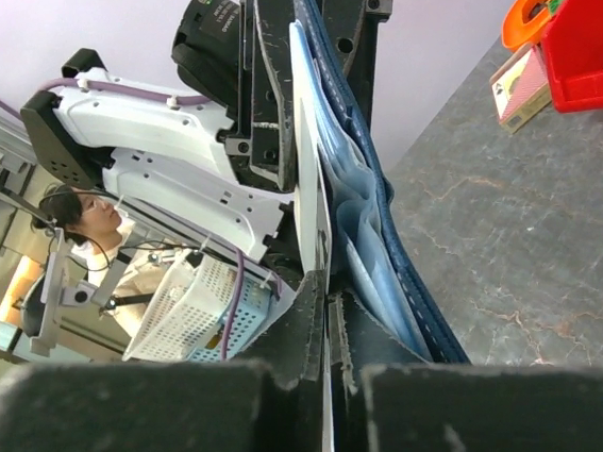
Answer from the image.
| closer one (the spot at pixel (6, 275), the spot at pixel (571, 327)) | The spot at pixel (571, 327). |
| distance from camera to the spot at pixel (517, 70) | 49.7 cm. |
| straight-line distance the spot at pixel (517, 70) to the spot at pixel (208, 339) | 72.5 cm. |
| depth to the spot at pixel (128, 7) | 72.0 cm. |
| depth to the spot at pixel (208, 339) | 92.7 cm. |
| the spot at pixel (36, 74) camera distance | 77.9 cm. |
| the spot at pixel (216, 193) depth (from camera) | 52.2 cm. |
